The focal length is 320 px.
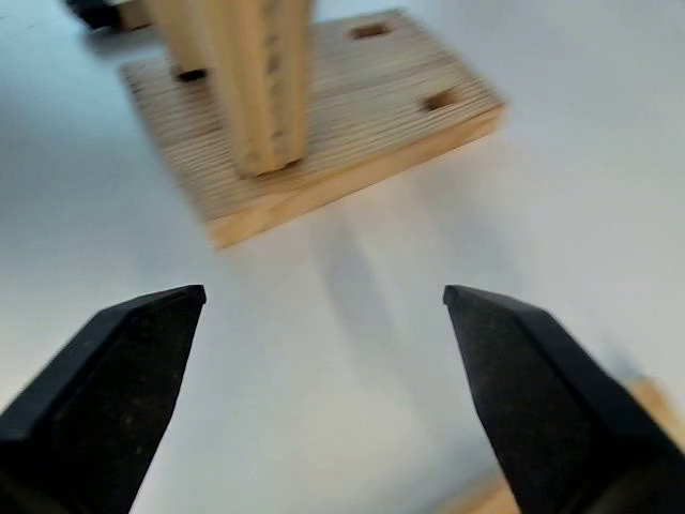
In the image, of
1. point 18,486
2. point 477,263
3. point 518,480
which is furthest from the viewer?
point 477,263

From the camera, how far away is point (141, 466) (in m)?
0.07

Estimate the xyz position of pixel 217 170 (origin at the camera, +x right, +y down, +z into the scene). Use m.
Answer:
(-0.066, -0.058, 0.181)

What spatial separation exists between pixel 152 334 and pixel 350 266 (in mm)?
118

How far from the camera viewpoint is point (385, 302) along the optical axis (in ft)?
0.57

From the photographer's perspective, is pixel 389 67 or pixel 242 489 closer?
pixel 242 489

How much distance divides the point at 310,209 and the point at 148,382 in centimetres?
14.0

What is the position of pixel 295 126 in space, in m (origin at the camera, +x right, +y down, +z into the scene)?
(-0.021, -0.076, 0.166)

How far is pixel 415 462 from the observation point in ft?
0.46

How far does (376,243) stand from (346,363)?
0.232ft

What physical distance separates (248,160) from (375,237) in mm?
81

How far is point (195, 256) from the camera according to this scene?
0.17m

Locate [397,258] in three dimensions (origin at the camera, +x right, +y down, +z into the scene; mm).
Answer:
(35, -10, 185)

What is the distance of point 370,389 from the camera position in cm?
15.3

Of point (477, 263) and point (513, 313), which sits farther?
point (477, 263)

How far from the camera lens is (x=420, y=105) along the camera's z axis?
0.21m

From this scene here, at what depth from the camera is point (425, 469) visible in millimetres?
140

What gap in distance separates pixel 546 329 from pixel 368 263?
12.1cm

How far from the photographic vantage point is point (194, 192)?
0.571 ft

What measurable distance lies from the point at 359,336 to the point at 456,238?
0.279ft

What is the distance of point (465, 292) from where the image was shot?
90 mm

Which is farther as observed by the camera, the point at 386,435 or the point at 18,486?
the point at 386,435

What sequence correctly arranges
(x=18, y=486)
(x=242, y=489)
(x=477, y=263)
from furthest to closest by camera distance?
(x=477, y=263) → (x=242, y=489) → (x=18, y=486)
